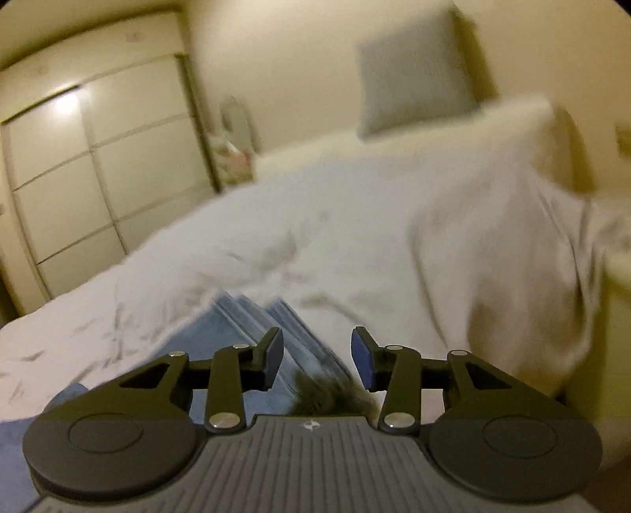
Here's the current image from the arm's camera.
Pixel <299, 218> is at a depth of 24.3 inches.
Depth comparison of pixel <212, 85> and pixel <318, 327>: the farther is pixel <212, 85>.
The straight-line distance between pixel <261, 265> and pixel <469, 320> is 15.0 inches.
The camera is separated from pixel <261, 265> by 21.2 inches.
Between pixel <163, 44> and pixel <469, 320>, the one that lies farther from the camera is pixel <163, 44>.
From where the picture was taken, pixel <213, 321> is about 10.7 inches away.
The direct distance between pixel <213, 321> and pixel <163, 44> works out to 111.9 inches.
